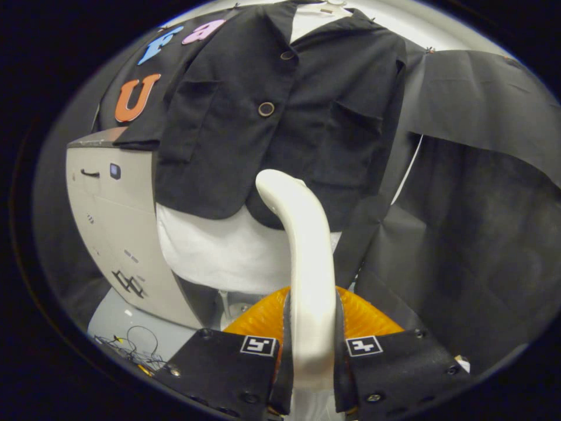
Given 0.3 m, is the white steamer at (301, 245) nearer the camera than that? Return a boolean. true
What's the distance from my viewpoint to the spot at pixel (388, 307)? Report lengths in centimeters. That's 65.6 cm.
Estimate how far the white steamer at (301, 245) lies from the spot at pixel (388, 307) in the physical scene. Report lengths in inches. 34.2 in
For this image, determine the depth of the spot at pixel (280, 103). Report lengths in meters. Roughly 0.228 m from the viewpoint.
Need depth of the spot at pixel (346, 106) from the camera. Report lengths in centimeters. It's about 23.2 cm away.
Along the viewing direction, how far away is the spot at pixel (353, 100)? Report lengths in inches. Its depth is about 9.0 in.
